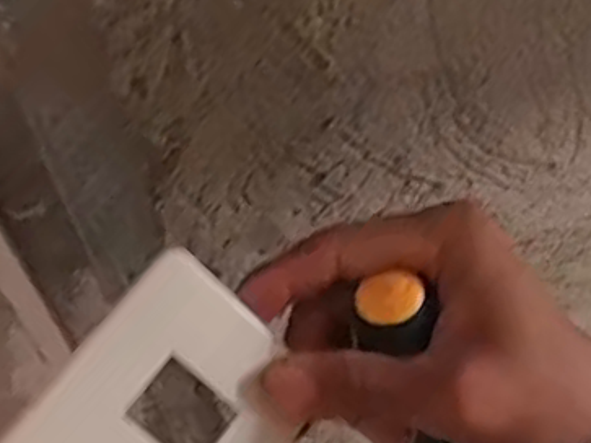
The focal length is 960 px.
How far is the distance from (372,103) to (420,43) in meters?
0.031

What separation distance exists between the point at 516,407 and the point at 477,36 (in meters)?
0.142

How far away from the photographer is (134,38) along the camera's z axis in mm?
308

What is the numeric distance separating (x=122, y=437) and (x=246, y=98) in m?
0.129

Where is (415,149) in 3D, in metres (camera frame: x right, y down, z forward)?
(0.050, -0.030, 0.397)

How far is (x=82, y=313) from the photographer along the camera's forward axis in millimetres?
641

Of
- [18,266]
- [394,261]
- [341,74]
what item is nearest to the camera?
[394,261]

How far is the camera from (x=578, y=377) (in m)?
0.297

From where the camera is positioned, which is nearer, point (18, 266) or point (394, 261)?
point (394, 261)

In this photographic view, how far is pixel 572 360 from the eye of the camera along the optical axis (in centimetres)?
29.8

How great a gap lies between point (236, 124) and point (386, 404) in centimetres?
12.5

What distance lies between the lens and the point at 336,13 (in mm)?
323

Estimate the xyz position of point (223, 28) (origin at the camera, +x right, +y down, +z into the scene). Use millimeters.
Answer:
(-22, -60, 314)

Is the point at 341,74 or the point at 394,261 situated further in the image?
the point at 341,74

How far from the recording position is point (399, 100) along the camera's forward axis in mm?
368

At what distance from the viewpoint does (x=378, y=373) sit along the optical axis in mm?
285

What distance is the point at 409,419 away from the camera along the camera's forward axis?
0.283 meters

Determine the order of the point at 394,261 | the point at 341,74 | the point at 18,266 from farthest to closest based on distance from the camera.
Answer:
the point at 18,266 > the point at 341,74 > the point at 394,261

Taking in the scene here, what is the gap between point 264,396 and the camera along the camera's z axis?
290 millimetres

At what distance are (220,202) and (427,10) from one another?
113 mm

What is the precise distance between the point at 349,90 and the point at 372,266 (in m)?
0.086

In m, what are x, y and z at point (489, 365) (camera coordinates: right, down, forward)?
(0.058, 0.043, 0.280)
